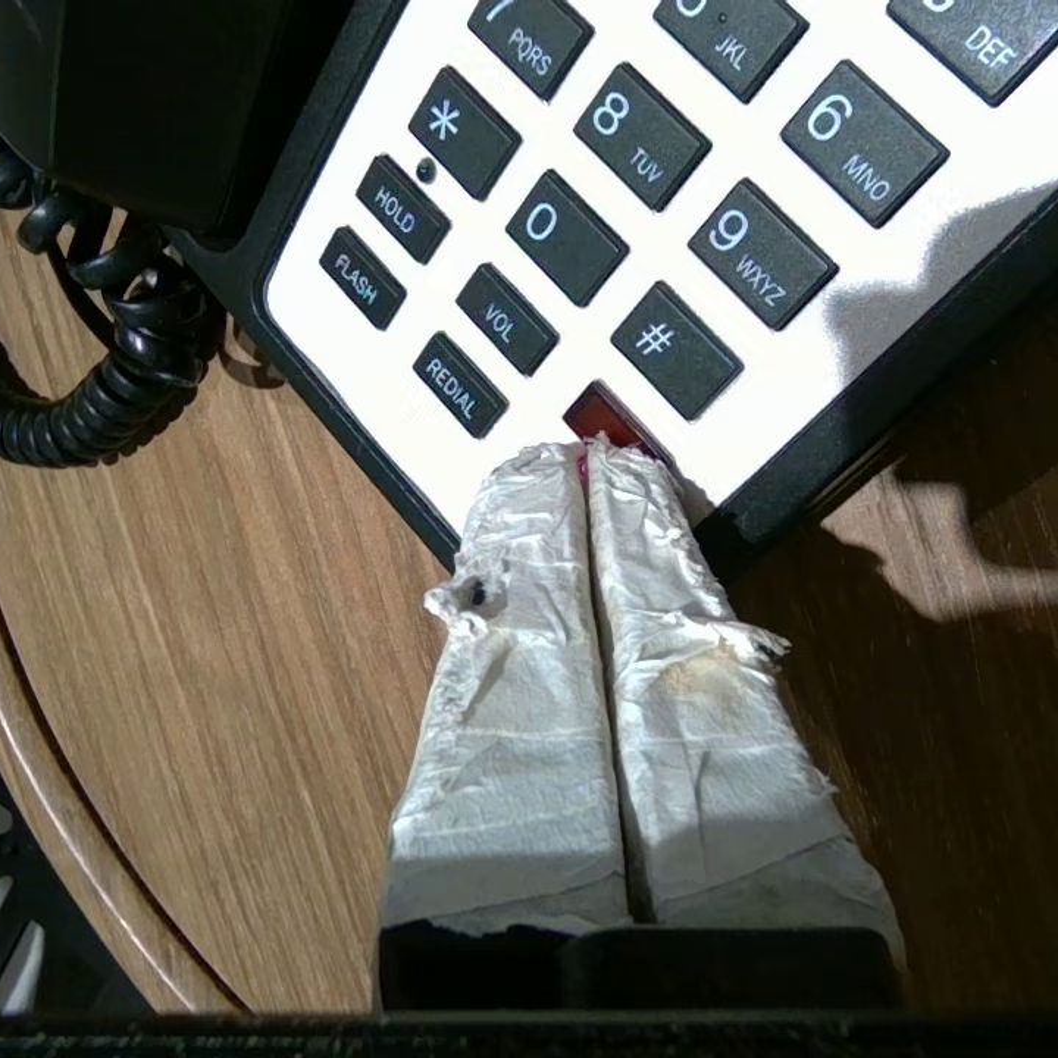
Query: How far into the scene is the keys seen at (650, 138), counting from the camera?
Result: 11 cm
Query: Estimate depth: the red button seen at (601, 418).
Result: 12 cm
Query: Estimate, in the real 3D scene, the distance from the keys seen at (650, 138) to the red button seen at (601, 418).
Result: 3 cm
